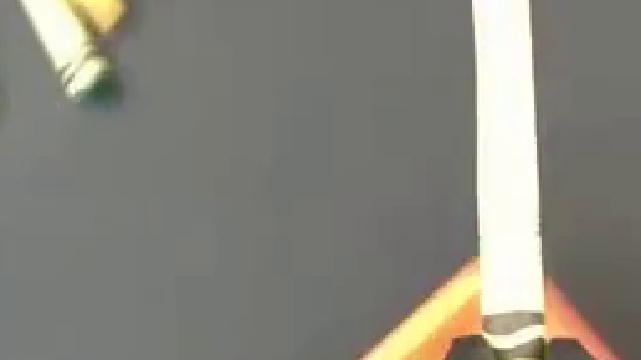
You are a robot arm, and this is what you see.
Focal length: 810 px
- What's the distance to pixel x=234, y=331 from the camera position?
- 0.244 meters.
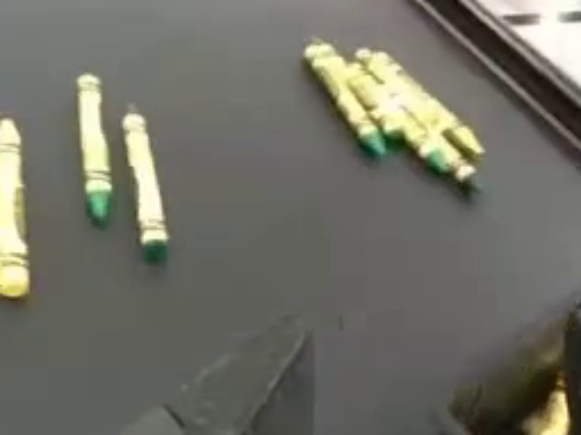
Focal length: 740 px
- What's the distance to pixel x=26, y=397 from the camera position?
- 0.237 meters.
